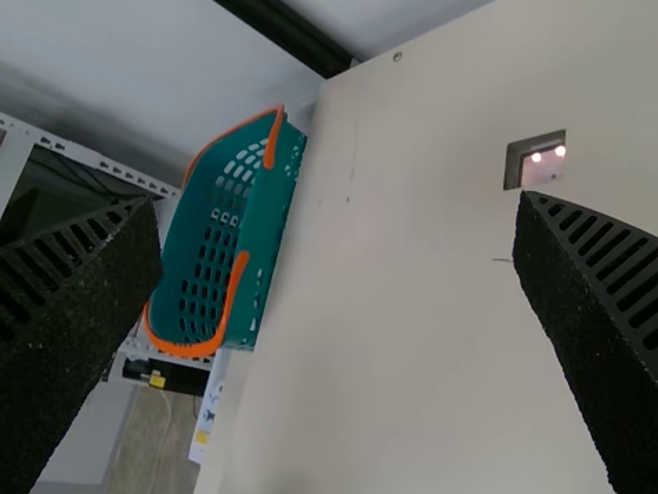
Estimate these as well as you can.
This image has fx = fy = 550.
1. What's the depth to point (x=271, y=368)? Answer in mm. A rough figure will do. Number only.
693
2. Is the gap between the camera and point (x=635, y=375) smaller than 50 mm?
no
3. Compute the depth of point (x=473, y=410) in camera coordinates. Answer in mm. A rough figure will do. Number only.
455
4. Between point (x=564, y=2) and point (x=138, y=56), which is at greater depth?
point (x=138, y=56)
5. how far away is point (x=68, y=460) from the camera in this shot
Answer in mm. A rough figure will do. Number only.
2690
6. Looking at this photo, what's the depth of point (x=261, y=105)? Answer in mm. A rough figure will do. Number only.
1056
